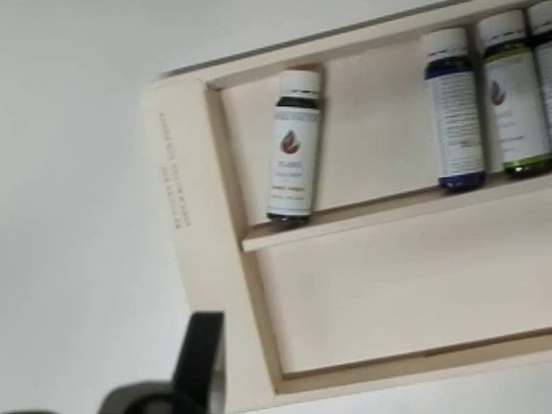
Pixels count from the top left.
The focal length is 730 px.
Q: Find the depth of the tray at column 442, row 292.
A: 39.2 centimeters.
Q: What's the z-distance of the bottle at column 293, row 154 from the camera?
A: 37.9 centimeters.
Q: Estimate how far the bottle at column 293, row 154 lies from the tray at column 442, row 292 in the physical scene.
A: 11.0 centimeters.
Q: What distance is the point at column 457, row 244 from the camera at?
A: 38.8 centimeters.
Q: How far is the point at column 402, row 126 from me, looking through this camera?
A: 38.9 centimeters.
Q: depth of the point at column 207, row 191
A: 38.6 centimeters.
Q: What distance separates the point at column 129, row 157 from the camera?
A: 42.1 centimeters.
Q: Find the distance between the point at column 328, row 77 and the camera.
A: 39.3 centimeters.
